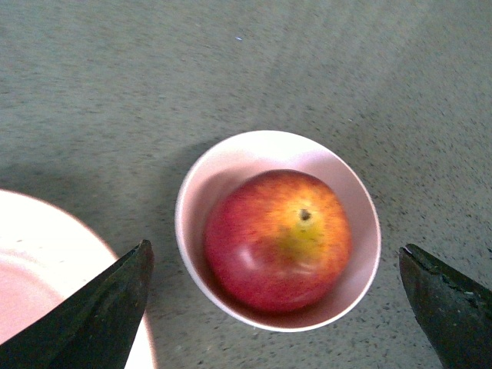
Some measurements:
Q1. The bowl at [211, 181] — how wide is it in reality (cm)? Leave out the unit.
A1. 11.5

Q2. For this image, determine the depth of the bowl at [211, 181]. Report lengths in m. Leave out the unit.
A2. 0.187

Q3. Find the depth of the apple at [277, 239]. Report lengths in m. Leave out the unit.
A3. 0.139

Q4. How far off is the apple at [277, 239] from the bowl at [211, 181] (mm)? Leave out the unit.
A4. 65

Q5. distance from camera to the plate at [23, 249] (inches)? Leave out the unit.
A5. 6.8

